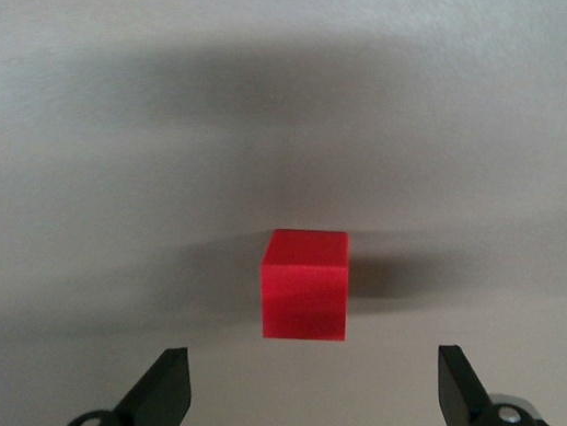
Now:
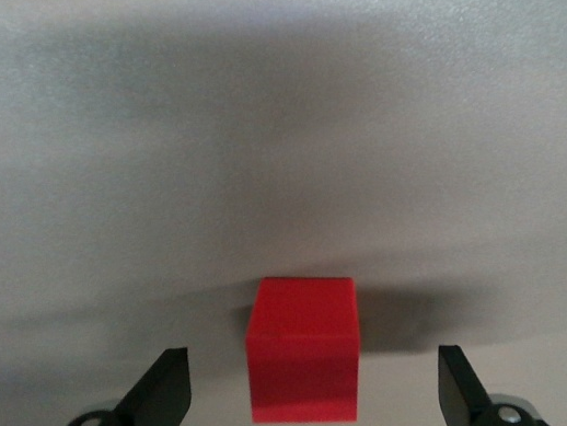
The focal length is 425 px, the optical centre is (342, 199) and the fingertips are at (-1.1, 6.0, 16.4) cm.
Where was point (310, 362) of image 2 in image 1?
[310, 288]
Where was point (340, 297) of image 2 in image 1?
[337, 244]
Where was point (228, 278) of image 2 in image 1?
[245, 230]
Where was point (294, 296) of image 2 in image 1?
[300, 242]
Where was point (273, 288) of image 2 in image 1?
[283, 236]
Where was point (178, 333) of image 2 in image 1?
[202, 275]
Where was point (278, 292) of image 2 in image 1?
[287, 238]
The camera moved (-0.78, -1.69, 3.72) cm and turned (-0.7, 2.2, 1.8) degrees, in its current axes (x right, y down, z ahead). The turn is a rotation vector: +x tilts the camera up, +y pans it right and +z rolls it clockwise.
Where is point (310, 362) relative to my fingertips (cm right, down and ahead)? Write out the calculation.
Match in image 1: (310, 288)
Lens distortion: small
With the camera's turn undone = (310, 288) rotated by (0.7, -2.2, -1.8) degrees = (296, 284)
Parallax in y = 284 − 362 = -78 px
Pixels from centre = 284 − 199 = 85 px
Depth = (focal length × move down − pixels from centre × move ahead) ÷ parallax = (425 × (-1.69) − 85 × 3.72) ÷ (-78) = (-718.25 − 316.2) ÷ (-78) = -1034.45 ÷ (-78) = 13.3 cm
Right of the camera = (x − centre x) × depth ÷ focal length = (310 − 342) × 13.3 ÷ 425 = -1.0 cm
Down from the camera = (y − centre y) × depth ÷ focal length = (362 − 199) × 13.3 ÷ 425 = 5.1 cm
From the fingertips = (right, down, depth) − fingertips = (-1.0, 5.1, 13.3) − (-1.1, 6.0, 16.4) = (0.1, -0.9, -3.1) cm
Between the fingers? maybe
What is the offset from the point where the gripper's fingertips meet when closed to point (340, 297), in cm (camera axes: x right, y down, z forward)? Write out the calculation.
Match in image 1: (337, 244)
Lens distortion: small
With the camera's turn undone = (337, 244) rotated by (0.7, -2.2, -1.8) degrees = (322, 239)
Parallax in y = 239 − 297 = -58 px
Pixels from centre = 239 − 199 = 40 px
Depth = (focal length × move down − pixels from centre × move ahead) ÷ parallax = (425 × (-1.69) − 40 × 3.72) ÷ (-58) = (-718.25 − 148.8) ÷ (-58) = -867.05 ÷ (-58) = 14.9 cm
Right of the camera = (x − centre x) × depth ÷ focal length = (340 − 342) × 14.9 ÷ 425 = -0.1 cm
Down from the camera = (y − centre y) × depth ÷ focal length = (297 − 199) × 14.9 ÷ 425 = 3.4 cm
From the fingertips = (right, down, depth) − fingertips = (-0.1, 3.4, 14.9) − (-1.1, 6.0, 16.4) = (1.0, -2.6, -1.5) cm
Between the fingers? no
